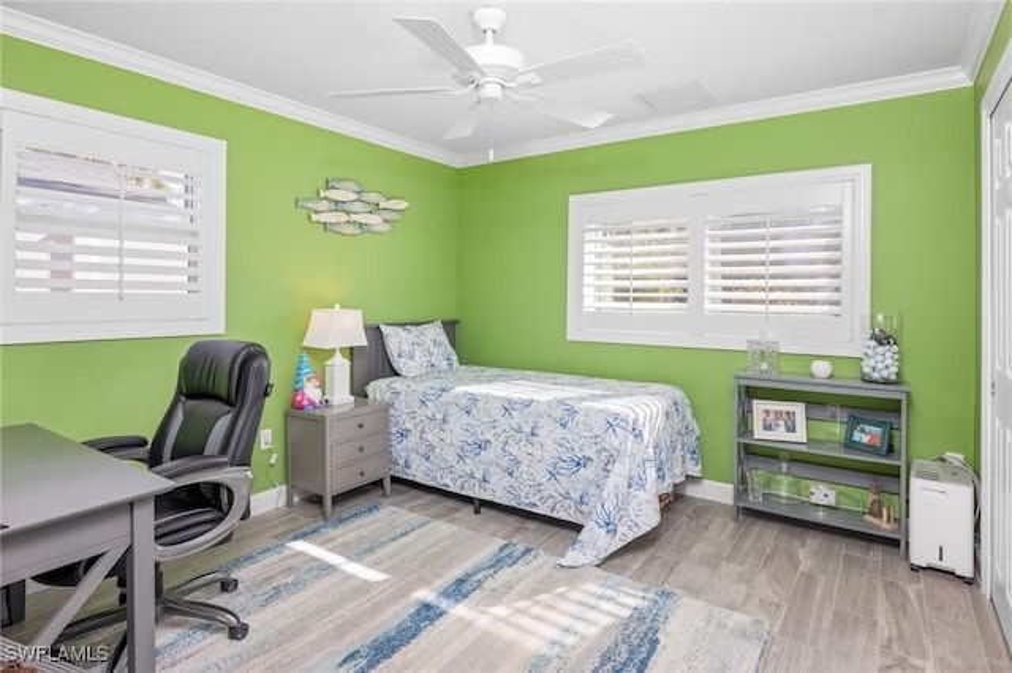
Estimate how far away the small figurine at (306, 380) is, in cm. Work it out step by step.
Edge pixels: (306, 351), (296, 409)
Physical size ~ 37.1 cm
Size in pixels = sqrt((306 - 296)**2 + (409 - 351)**2) = 59 px
Focal length ~ 570 px
Depth = focal length * physical size / size in pixels = 570 * 37.1 / 59 = 358.4 cm
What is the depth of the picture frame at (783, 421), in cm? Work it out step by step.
Edge pixels: (751, 421), (807, 421)
Physical size ~ 33.7 cm
Size in pixels = 807 - 751 = 56 px
Depth = focal length * physical size / size in pixels = 570 * 33.7 / 56 = 343.0 cm
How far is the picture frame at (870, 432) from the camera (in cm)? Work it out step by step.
Edge pixels: (845, 431), (891, 440)
Physical size ~ 26.7 cm
Size in pixels = sqrt((891 - 845)**2 + (440 - 431)**2) = 47 px
Depth = focal length * physical size / size in pixels = 570 * 26.7 / 47 = 323.8 cm
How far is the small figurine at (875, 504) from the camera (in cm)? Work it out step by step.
Edge pixels: (875, 486), (874, 518)
Physical size ~ 17.8 cm
Size in pixels = sqrt((875 - 874)**2 + (518 - 486)**2) = 32 px
Depth = focal length * physical size / size in pixels = 570 * 17.8 / 32 = 317.1 cm
